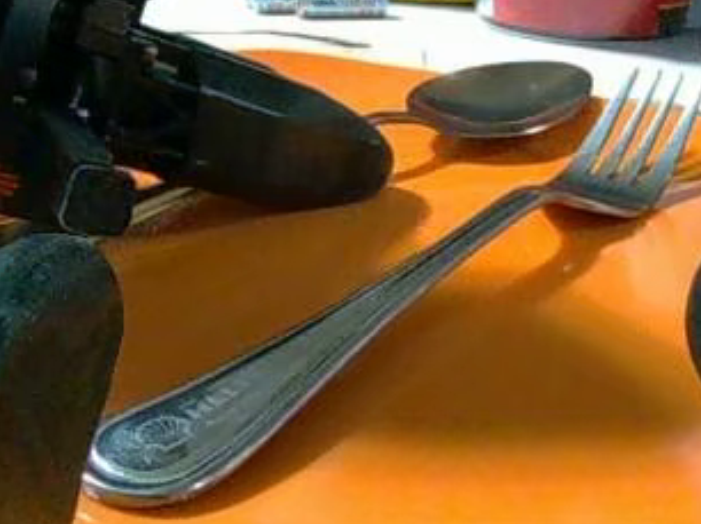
Along the optical axis, the surface at 227,241 lies beyond the surface at 60,195 by 33 mm.
Along the optical axis, the surface at 122,257 lies beyond the surface at 246,374 by 49 mm.
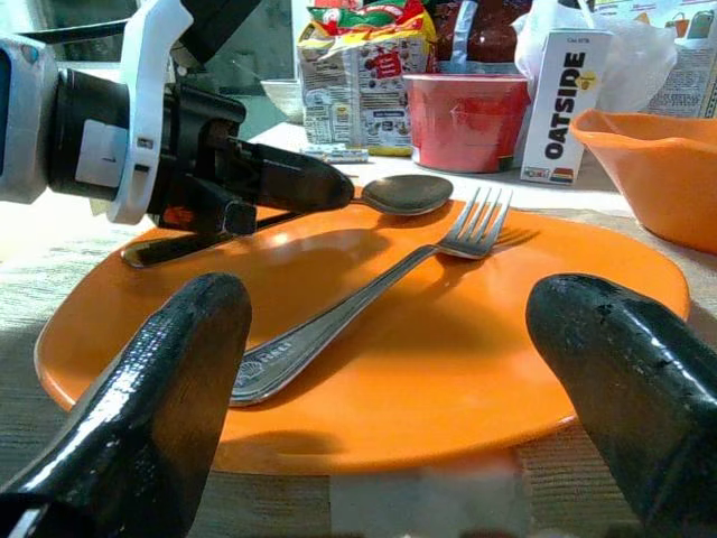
Along the optical axis, the surface at 482,165 lies beyond the surface at 155,194 by 227 mm.
Along the optical axis, the surface at 428,31 lies beyond the surface at 324,256 by 252 mm.
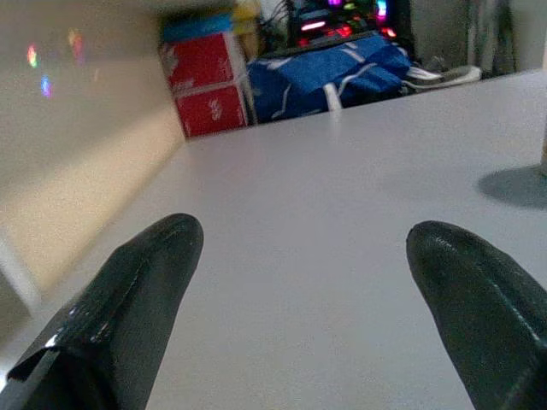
Along the optical axis, the surface at 444,142 lies beyond the surface at 481,397 by 370 mm.
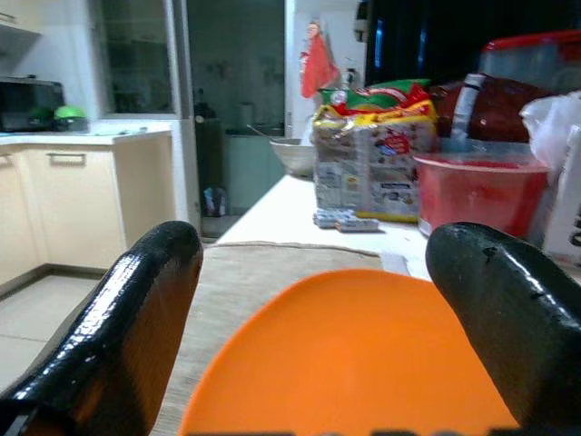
Along the optical axis, the surface at 223,384 lies beyond the surface at 459,314 by 67 mm.
